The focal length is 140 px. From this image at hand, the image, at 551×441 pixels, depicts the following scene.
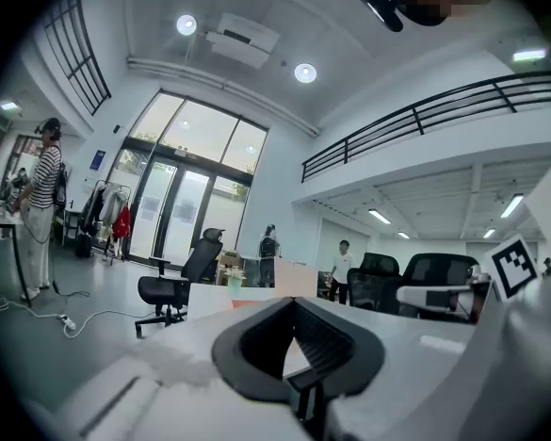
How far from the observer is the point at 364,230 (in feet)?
15.643

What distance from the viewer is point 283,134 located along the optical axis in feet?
12.328

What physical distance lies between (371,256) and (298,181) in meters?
3.160

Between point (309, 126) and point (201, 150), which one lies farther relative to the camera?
point (309, 126)

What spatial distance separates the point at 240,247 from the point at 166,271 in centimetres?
169.8

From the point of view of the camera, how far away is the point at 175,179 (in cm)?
283.4

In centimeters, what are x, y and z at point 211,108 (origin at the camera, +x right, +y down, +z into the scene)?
(-178.9, -302.2, 316.3)

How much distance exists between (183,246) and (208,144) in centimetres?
245.4

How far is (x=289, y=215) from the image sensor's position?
11.895 ft

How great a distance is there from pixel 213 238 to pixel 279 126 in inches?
149.30

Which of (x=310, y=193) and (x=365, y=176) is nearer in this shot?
(x=365, y=176)

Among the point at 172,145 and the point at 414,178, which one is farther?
the point at 172,145

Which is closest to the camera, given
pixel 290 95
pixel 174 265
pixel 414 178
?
pixel 414 178

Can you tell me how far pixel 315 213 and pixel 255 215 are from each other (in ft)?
5.648

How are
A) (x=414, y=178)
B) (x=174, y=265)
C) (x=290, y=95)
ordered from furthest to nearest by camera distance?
(x=290, y=95) > (x=174, y=265) > (x=414, y=178)

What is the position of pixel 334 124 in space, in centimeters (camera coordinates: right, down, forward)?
(150.8, -253.8, 313.5)

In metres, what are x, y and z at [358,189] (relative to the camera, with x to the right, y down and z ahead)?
(1.713, -0.651, 2.632)

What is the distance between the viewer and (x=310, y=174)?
3525mm

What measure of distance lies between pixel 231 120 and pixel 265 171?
1791mm

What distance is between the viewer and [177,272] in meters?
2.654

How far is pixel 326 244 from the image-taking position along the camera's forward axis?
408.5 centimetres

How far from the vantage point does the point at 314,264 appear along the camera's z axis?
3817mm

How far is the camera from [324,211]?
4.089 metres
